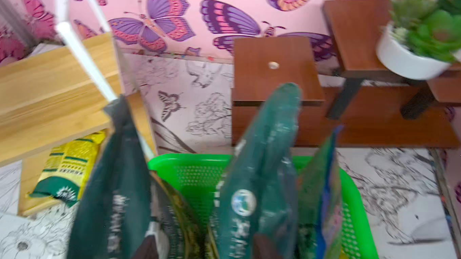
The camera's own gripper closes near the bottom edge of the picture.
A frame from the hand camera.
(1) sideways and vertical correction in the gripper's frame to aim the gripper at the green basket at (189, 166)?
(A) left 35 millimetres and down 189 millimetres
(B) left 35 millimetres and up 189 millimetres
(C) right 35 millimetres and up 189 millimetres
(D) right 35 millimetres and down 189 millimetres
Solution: A
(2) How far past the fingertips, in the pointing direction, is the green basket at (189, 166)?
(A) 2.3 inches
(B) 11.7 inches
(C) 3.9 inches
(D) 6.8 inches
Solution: B
